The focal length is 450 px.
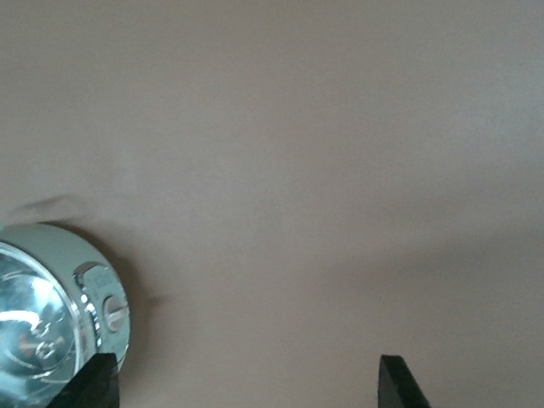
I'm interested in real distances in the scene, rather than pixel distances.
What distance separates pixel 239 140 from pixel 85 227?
0.759 feet

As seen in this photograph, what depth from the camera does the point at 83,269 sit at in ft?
1.617

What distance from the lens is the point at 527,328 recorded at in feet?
1.795

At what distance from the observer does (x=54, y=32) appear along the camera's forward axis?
0.577 m

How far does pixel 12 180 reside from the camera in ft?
1.913

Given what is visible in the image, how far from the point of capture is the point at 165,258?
57.3 cm

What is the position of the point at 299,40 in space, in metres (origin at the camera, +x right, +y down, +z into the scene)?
(0.035, -0.205, 0.560)

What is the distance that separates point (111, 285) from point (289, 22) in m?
0.390

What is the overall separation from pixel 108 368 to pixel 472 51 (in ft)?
1.841

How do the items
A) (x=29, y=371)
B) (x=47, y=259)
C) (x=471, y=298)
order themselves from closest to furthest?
(x=47, y=259) → (x=29, y=371) → (x=471, y=298)

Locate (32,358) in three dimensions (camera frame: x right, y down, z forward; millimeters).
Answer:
(-276, 178, 507)

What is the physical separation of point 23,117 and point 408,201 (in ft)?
1.668

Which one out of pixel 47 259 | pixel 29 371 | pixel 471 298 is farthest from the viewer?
pixel 471 298

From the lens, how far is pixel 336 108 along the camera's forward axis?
559 mm

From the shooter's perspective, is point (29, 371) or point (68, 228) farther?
point (68, 228)

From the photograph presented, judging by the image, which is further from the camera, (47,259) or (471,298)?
(471,298)

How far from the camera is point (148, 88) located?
22.50 inches

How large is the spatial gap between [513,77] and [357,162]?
0.717 feet

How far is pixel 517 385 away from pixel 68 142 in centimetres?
65.2

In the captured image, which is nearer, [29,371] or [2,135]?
[29,371]

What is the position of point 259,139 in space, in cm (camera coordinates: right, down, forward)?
(-1.6, -8.2, 56.5)

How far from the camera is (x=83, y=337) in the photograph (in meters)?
0.456

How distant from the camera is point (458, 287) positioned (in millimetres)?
552
